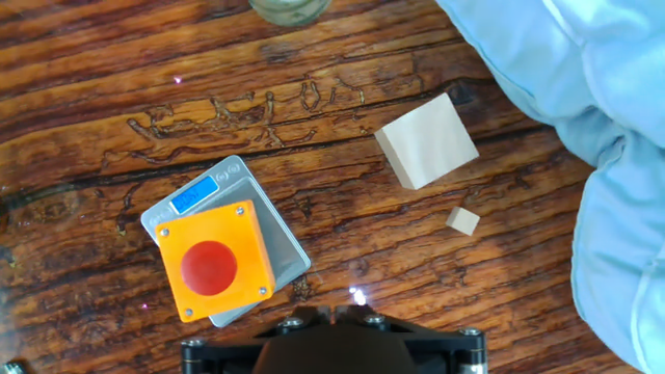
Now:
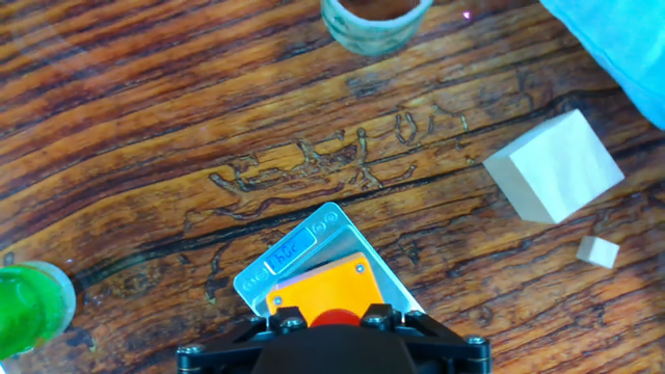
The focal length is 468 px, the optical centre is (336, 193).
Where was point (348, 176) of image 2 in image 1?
[254, 134]
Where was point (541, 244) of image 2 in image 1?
[417, 210]
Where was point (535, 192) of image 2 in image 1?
[401, 162]
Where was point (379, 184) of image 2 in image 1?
[282, 144]
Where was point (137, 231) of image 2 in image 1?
[60, 164]
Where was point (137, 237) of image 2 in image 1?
[59, 170]
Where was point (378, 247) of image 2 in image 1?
[276, 200]
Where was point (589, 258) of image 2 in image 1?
[453, 225]
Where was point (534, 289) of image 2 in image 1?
[407, 248]
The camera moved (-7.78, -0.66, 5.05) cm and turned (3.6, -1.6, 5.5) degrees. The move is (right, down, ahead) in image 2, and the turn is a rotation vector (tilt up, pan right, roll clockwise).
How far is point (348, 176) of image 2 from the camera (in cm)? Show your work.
Match in image 1: (254, 134)
Lens distortion: small
Without the rotation = (254, 134) rotated by (-3.6, 1.6, -5.5) degrees = (264, 171)
Parallax in x = 264 - 348 = -84 px
Pixels from centre = 264 - 336 = -72 px
Depth = (focal length * move right - pixels from centre * move ahead) / parallax = (468 * (-7.78) - (-72) * 5.05) / (-84) = (-3641.04 - (-363.6)) / (-84) = -3277.44 / (-84) = 39.0 cm
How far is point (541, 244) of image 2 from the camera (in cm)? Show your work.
Match in image 1: (417, 210)
Lens distortion: small
Without the rotation = (417, 210) rotated by (-3.6, 1.6, -5.5) degrees = (434, 231)
Parallax in x = 434 - 541 = -107 px
Pixels from centre = 434 - 336 = 98 px
Depth = (focal length * move right - pixels from centre * move ahead) / parallax = (468 * (-7.78) - 98 * 5.05) / (-107) = (-3641.04 - 494.9) / (-107) = -4135.94 / (-107) = 38.7 cm
